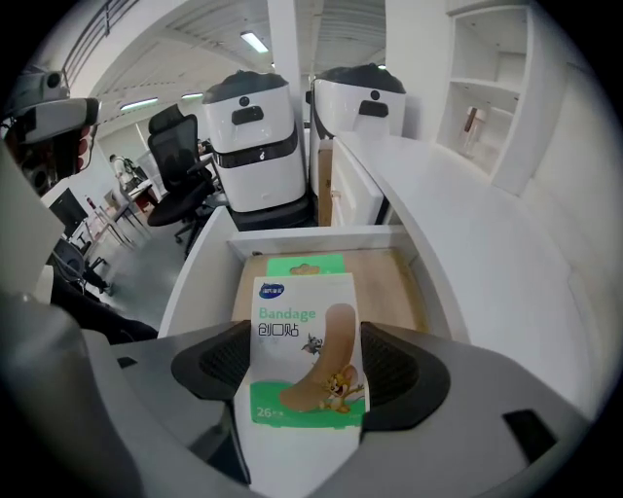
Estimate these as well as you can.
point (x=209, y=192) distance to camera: 0.926m
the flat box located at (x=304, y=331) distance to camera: 0.079m
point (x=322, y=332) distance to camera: 0.078m
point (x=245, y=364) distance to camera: 0.070m
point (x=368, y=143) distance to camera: 0.313m
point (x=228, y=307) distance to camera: 0.165m
